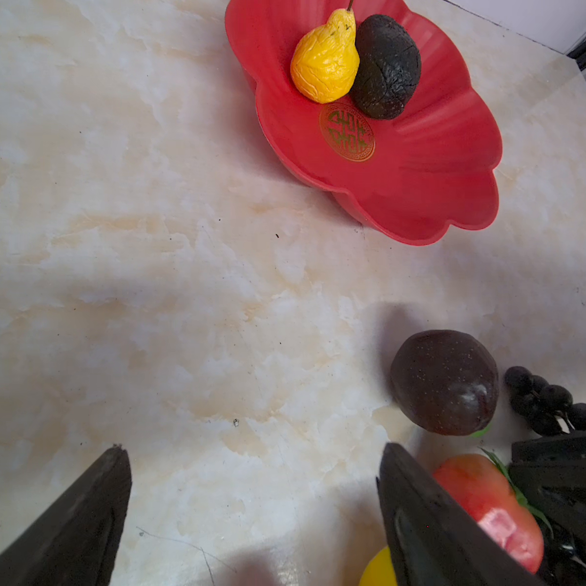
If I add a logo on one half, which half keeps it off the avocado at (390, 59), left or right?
left
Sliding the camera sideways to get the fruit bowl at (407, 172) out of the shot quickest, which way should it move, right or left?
left
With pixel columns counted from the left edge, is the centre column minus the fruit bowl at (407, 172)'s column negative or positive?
negative
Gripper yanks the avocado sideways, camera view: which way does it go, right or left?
left
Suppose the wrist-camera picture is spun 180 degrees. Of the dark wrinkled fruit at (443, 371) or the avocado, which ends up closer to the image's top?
the dark wrinkled fruit
